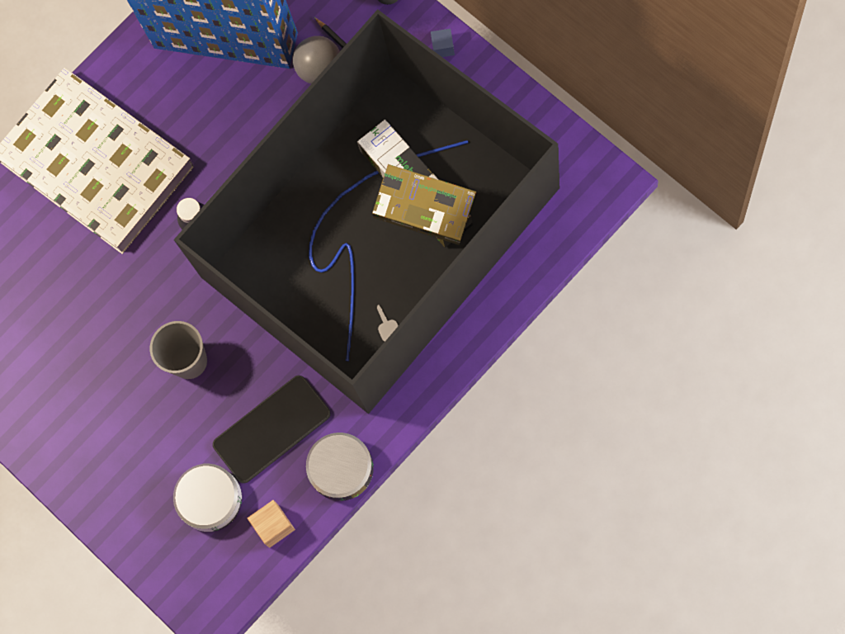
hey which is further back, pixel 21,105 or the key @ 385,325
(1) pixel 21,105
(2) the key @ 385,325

1

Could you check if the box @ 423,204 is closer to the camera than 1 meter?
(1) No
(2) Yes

1

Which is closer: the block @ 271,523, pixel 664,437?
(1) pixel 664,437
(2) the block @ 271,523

2

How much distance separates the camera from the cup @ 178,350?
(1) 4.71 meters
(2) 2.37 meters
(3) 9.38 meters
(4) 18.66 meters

2

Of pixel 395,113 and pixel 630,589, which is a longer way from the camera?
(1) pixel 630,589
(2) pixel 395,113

1

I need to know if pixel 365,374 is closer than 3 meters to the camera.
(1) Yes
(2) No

1

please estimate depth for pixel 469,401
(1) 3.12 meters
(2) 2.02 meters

1

